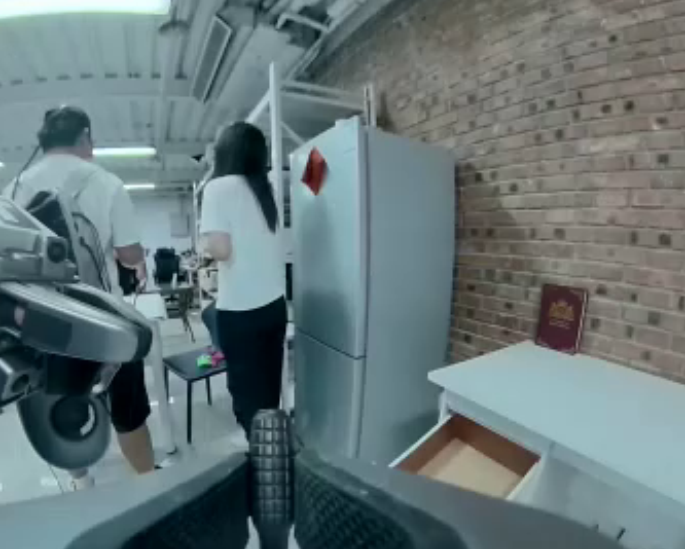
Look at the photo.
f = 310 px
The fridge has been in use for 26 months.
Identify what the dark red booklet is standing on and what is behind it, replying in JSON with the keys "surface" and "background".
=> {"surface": "white cabinet top", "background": "brick wall"}
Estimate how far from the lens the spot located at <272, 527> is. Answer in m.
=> 0.09 m
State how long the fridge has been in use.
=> 26 months
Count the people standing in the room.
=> There are two people standing in the room.
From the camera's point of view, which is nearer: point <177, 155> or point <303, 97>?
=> point <303, 97>
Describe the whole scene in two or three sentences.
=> Two people in white tops stand with their backs to the camera in an indoor space with exposed ceiling beams and pipes. A tall silver-grey fridge with a red decoration stands beside a brick wall, next to a white cabinet with an open drawer and a dark red booklet on top. Dark robotic or mechanical parts fill the left and bottom edges of the view.
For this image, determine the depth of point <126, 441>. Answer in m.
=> 0.89 m
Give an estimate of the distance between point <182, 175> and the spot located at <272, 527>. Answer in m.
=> 4.61 m
